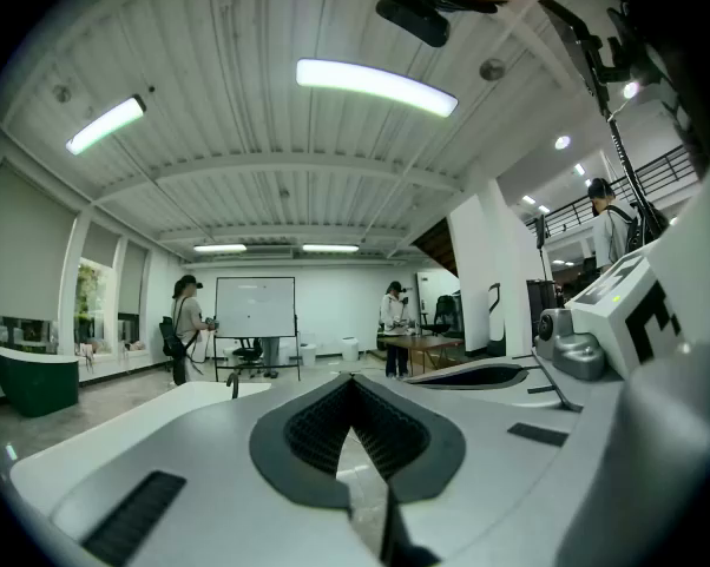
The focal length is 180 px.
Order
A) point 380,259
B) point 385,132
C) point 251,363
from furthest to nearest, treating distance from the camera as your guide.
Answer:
point 380,259 → point 251,363 → point 385,132

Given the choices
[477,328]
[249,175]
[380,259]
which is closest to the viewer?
[249,175]

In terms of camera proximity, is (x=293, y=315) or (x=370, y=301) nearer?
(x=293, y=315)

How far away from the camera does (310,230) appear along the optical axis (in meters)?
3.33

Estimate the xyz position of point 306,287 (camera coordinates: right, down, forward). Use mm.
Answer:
(-1270, 90, 4511)

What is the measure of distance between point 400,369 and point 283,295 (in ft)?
7.22

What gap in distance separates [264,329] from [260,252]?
2.32m

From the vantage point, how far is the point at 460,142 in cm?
155.3

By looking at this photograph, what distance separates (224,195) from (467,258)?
3843 millimetres

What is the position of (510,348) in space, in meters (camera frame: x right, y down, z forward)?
(1.906, 0.785, 1.713)

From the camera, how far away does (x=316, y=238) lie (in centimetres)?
397.8

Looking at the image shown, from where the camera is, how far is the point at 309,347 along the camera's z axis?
388.1cm

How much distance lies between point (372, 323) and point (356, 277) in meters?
1.33

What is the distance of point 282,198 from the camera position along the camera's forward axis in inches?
97.51

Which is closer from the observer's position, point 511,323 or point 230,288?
point 511,323

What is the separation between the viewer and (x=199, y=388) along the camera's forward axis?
1013 mm

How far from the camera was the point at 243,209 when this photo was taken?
8.366ft

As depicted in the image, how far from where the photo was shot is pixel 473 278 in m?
2.52

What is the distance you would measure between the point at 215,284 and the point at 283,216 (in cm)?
280.7

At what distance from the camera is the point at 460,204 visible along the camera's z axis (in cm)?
243.6

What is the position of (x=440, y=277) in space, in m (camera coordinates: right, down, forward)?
(2.662, -0.189, 5.253)

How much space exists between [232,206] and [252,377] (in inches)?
119.89
